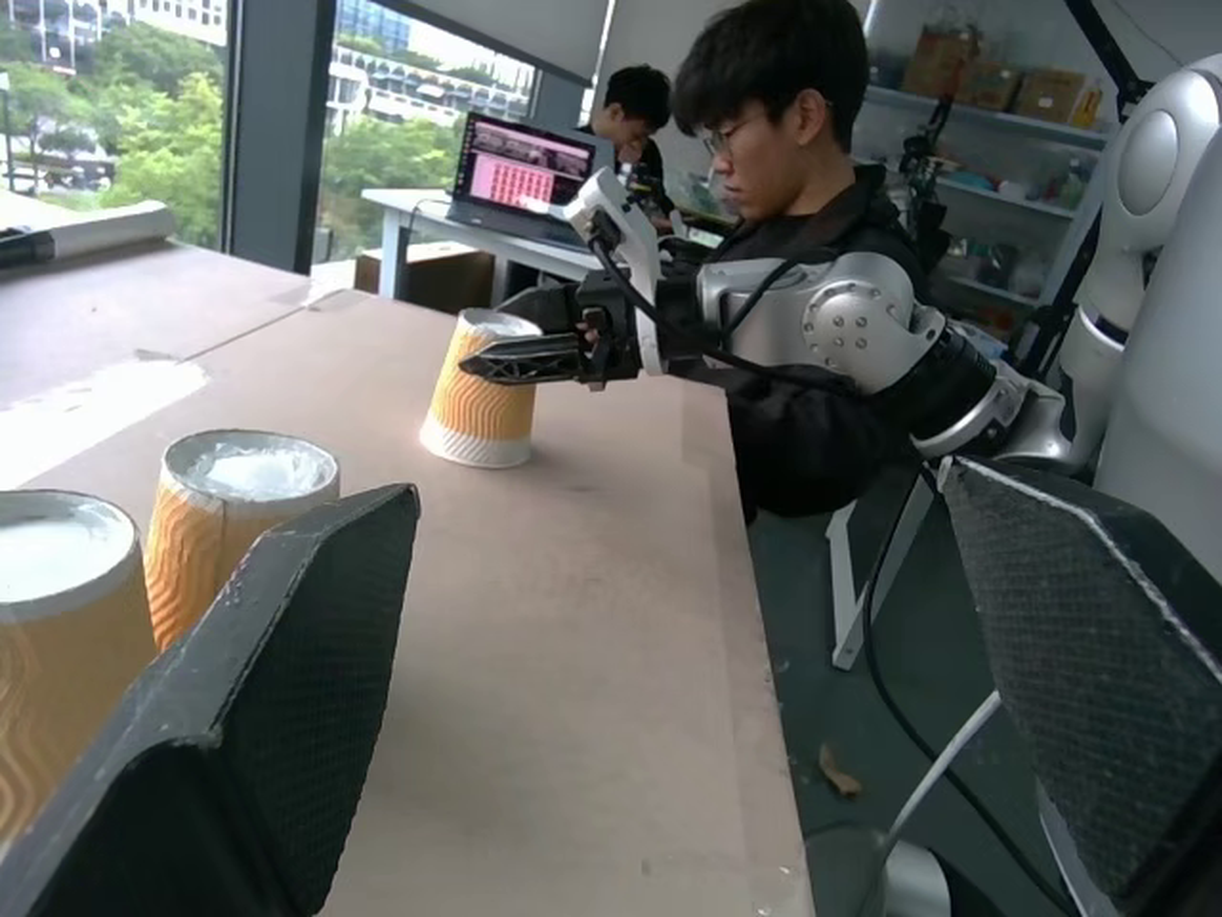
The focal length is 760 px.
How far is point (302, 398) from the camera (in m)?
0.490
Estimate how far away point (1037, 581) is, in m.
0.078
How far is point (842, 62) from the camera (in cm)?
88.6
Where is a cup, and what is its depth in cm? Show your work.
Position in the image: (478, 425)
Opposite edges: (440, 378), (534, 401)
Apparent size = sqrt((534 - 440)^2 + (401 - 378)^2) = 97 px
Physical size: about 6.0 cm
Depth = focal length * physical size / apparent size = 760 * 6.0 / 97 = 47.0 cm
